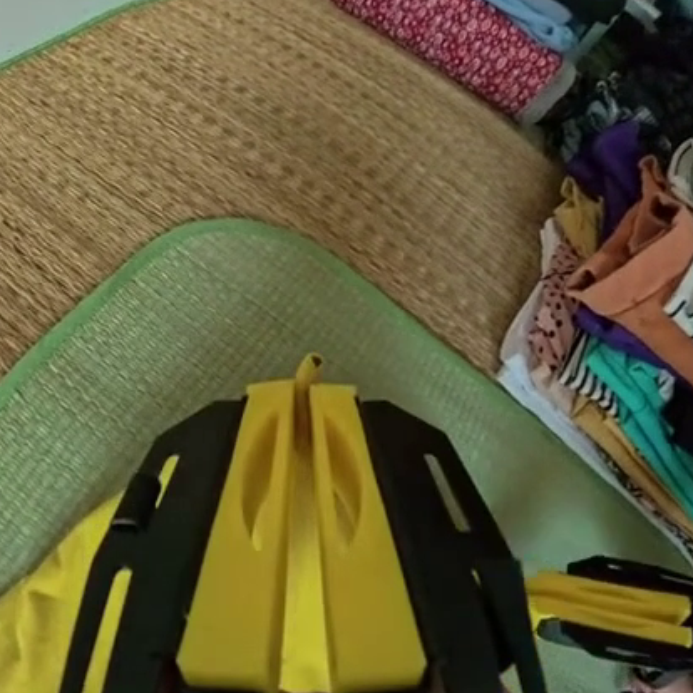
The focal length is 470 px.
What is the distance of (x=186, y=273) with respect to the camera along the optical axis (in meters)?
0.27

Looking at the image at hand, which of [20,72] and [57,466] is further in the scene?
[20,72]

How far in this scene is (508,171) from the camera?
1.523 feet

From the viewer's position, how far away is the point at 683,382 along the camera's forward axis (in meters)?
0.28

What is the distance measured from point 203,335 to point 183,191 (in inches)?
4.38

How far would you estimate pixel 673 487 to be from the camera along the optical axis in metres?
0.30

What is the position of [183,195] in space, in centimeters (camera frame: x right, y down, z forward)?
(-10.8, -10.4, 30.0)

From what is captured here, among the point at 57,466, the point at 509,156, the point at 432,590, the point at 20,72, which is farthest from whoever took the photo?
the point at 509,156

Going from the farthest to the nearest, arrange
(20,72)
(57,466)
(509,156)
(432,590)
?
(509,156)
(20,72)
(57,466)
(432,590)

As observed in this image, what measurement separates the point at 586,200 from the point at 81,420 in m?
0.46

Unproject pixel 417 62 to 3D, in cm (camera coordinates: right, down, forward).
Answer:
(8.7, -33.2, 50.1)

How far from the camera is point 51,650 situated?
0.16 meters

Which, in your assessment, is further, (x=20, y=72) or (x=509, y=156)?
(x=509, y=156)

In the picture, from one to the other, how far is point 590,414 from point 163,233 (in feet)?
1.02

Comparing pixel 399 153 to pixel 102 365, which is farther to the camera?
pixel 399 153

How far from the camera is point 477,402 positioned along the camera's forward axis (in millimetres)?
320

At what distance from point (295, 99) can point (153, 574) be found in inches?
16.18

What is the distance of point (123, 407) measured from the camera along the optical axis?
8.86 inches

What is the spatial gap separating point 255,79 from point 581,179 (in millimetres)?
321

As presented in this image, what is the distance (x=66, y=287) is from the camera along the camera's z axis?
24.4 cm

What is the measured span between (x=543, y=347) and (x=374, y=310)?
0.13 metres

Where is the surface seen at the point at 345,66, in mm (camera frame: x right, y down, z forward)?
(4, -288, 443)

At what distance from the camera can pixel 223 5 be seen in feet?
1.38
